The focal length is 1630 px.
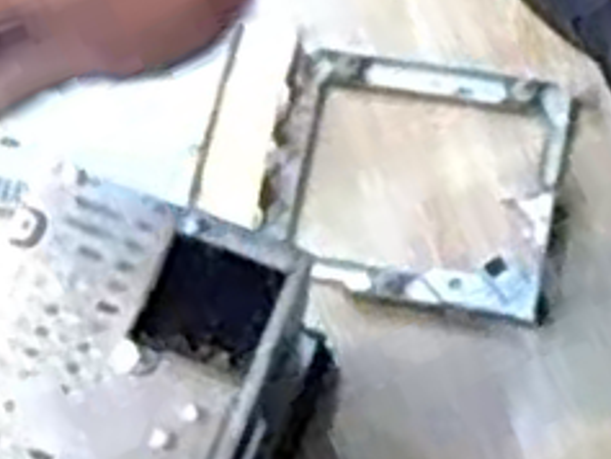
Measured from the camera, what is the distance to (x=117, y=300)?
582mm

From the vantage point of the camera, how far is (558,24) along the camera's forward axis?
80.0cm

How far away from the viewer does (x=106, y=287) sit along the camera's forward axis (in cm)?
58.3

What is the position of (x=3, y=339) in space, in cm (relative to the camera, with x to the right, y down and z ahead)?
(-10.4, 3.8, 57.8)

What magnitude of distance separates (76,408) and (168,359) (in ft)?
0.116

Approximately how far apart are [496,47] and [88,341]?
30.7 cm

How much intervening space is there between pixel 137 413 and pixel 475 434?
22.3 cm

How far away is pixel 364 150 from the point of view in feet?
2.798

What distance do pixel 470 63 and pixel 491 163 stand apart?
5.1cm

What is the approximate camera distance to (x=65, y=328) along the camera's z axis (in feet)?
1.900

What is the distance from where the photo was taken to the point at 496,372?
0.751 m

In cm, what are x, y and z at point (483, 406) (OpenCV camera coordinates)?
(8.2, 8.2, 74.7)

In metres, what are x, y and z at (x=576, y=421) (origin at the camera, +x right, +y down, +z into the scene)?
(0.124, 0.088, 0.739)

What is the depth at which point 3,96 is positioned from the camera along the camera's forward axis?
0.509 metres

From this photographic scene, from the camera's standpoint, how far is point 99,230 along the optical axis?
59.0 centimetres

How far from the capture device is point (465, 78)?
80.2 cm
